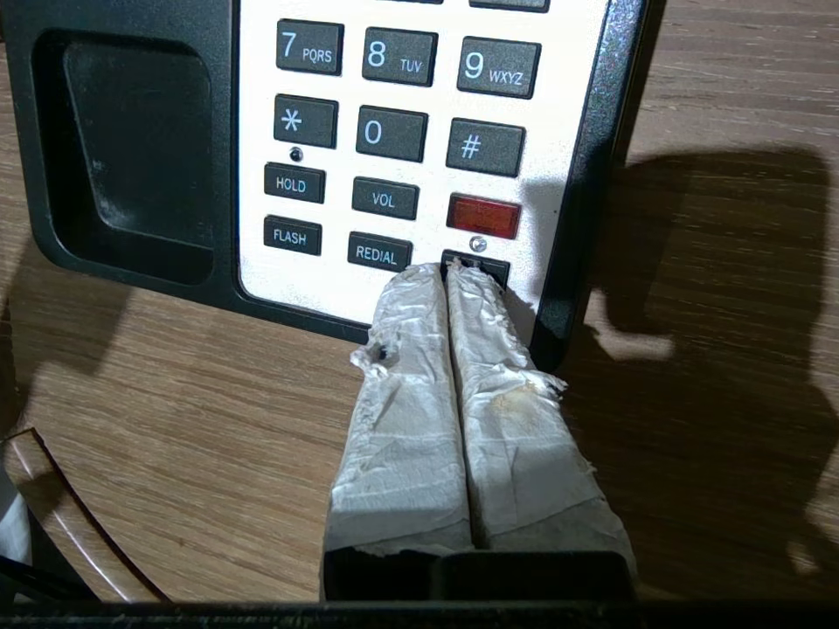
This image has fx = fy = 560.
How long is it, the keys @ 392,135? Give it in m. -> 0.014 m
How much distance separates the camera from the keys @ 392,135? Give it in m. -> 0.113 m
